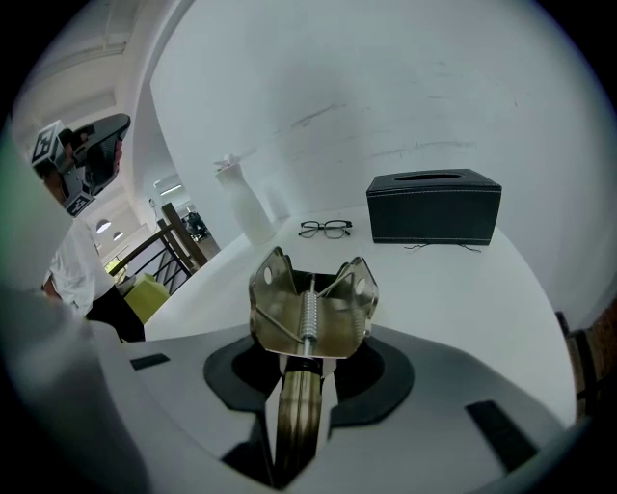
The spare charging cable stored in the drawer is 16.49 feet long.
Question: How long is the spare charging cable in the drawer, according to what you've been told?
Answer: 16.49 feet

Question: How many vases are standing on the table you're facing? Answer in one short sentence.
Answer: There is one vase on the table.

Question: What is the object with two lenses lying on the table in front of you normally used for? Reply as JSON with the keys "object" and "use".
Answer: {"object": "eyeglasses", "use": "helping a person see more clearly"}

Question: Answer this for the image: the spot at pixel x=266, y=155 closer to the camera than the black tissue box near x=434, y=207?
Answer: no

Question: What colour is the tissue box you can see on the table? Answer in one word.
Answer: Black

